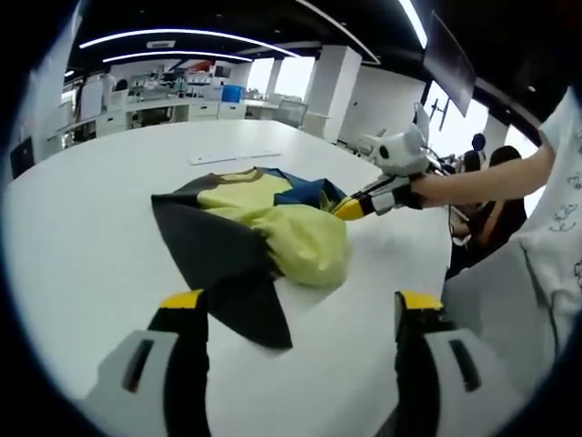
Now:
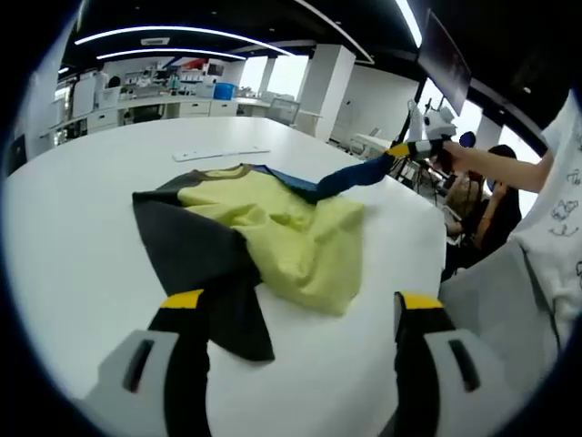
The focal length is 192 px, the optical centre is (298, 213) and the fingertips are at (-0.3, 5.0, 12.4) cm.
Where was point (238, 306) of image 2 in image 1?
[260, 298]
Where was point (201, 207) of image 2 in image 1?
[221, 209]
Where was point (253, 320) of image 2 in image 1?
[273, 311]
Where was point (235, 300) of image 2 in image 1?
[256, 293]
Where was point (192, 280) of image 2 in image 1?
[215, 277]
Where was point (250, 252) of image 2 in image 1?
[270, 250]
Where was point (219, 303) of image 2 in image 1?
[241, 297]
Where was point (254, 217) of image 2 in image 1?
[272, 217]
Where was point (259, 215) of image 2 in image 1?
[277, 216]
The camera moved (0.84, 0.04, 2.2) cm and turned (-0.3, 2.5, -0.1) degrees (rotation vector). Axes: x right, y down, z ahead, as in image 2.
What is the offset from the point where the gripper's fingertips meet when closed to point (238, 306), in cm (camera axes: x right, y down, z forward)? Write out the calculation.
Match in image 1: (260, 298)
Lens distortion: too large to triangulate
Estimated depth ≈ 16.5 cm
Right of the camera ≈ -5.9 cm
Down from the camera ≈ 9.0 cm
From the fingertips = (right, down, depth) − fingertips = (-5.9, 9.0, 16.5) − (-0.3, 5.0, 12.4) = (-5.6, 4.0, 4.1) cm
Between the fingers? no
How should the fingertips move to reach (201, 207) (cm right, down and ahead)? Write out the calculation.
Match in image 1: (221, 209)
Lens distortion: too large to triangulate
Estimated depth ≈ 24.0 cm
Right of the camera ≈ -13.4 cm
Down from the camera ≈ -0.9 cm
From the fingertips = (right, down, depth) − fingertips = (-13.4, -0.9, 24.0) − (-0.3, 5.0, 12.4) = (-13.1, -5.9, 11.6) cm
Between the fingers? no
